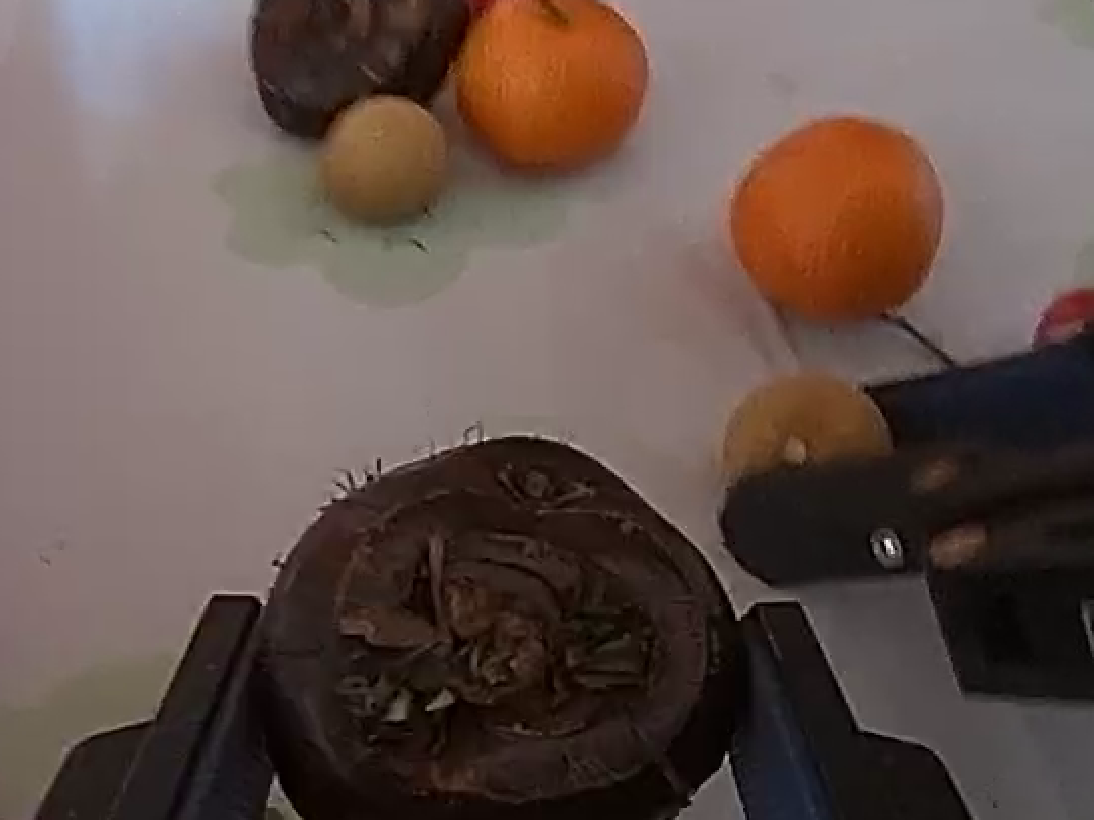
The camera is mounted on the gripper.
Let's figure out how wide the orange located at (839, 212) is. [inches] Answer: 1.6
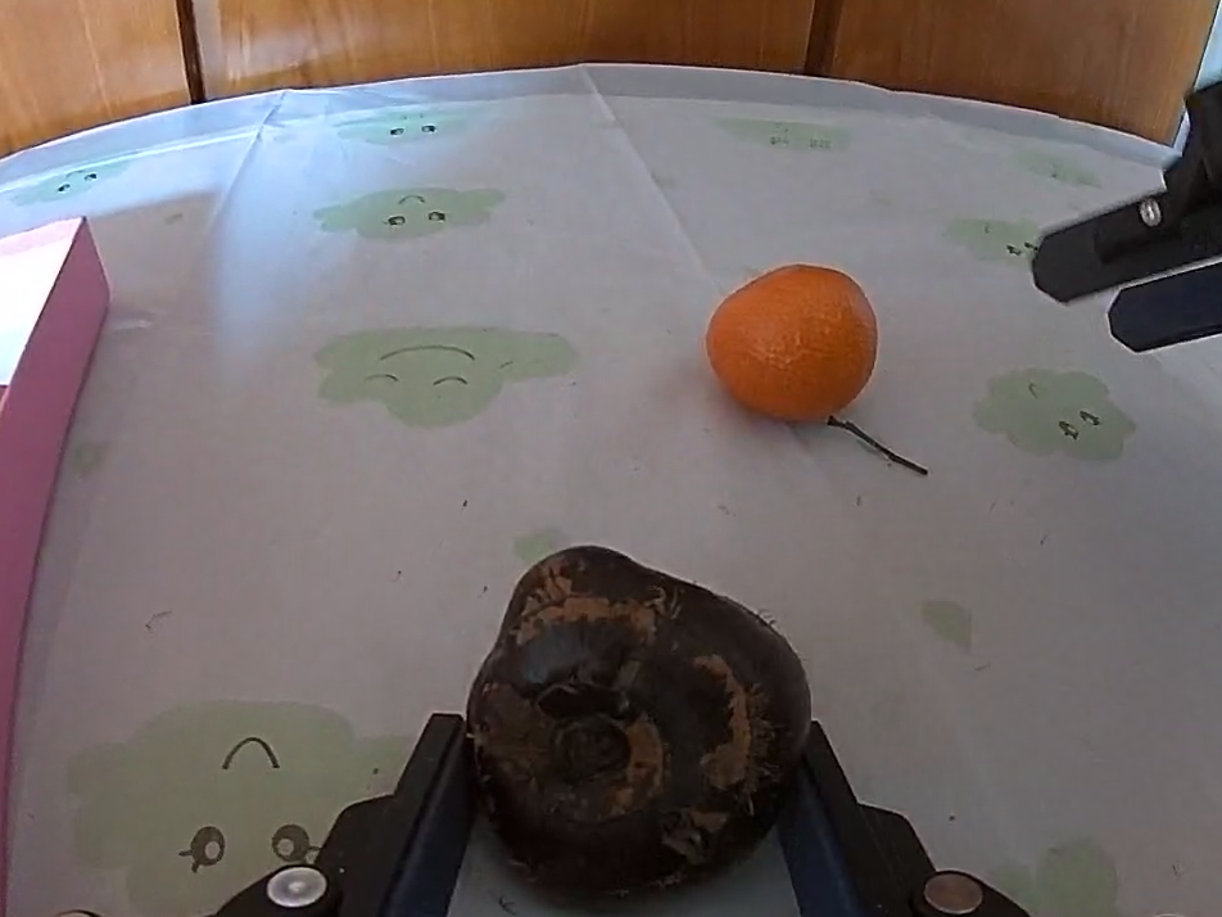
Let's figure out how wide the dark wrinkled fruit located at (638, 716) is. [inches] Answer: 1.8
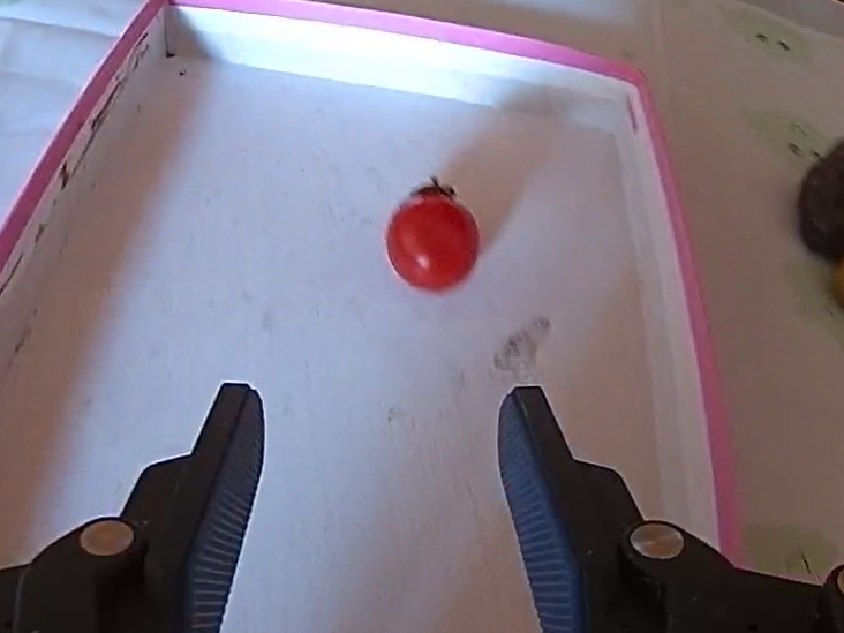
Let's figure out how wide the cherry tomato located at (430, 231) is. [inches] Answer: 1.0
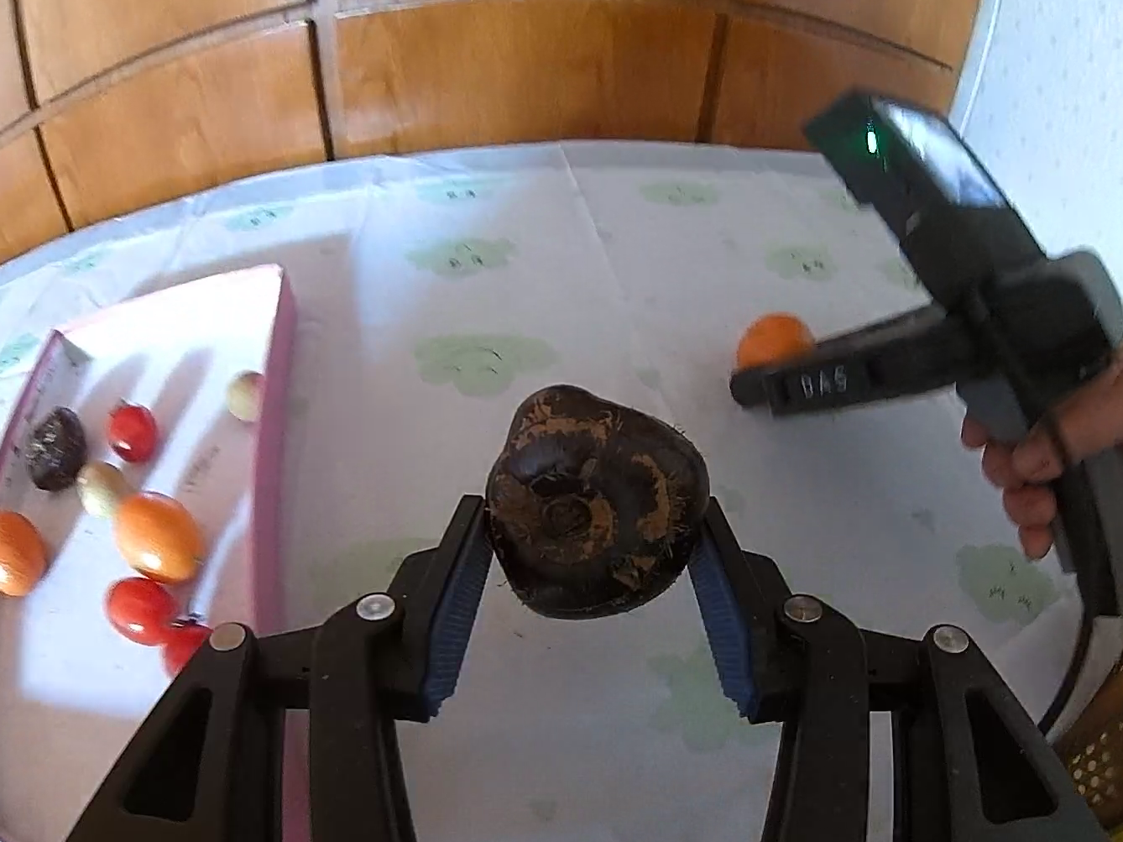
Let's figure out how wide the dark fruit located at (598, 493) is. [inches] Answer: 1.8
